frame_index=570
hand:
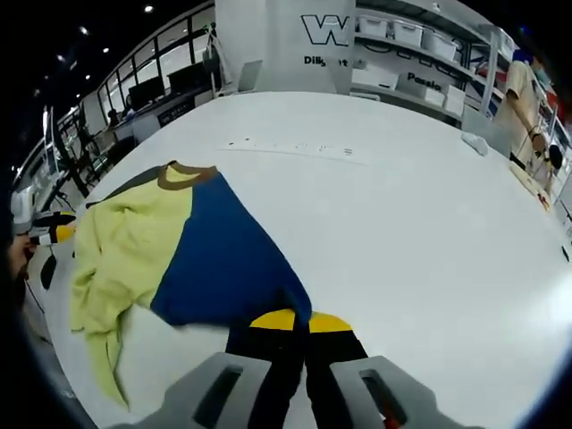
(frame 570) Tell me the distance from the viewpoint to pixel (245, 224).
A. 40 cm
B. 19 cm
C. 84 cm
B

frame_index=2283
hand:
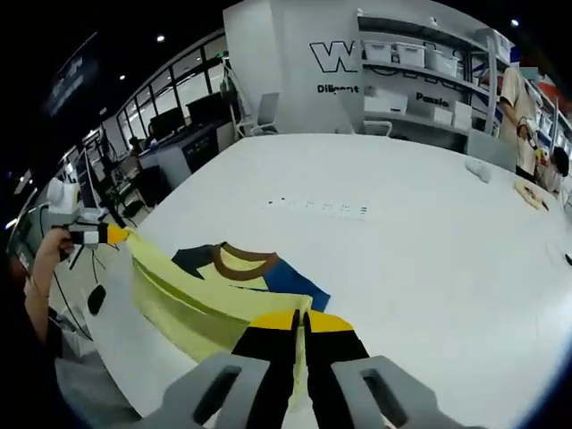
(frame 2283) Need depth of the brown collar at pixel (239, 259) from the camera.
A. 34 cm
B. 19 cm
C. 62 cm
A

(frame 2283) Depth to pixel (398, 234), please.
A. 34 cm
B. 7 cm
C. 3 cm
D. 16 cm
A

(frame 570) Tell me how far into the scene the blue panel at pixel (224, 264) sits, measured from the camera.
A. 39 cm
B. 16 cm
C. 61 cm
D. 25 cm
B

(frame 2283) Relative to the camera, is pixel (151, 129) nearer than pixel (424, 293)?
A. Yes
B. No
B

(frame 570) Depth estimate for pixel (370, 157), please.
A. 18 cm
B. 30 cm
B

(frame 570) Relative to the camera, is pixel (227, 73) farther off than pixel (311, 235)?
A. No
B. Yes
B

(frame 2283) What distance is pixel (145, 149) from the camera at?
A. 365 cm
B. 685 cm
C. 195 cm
C

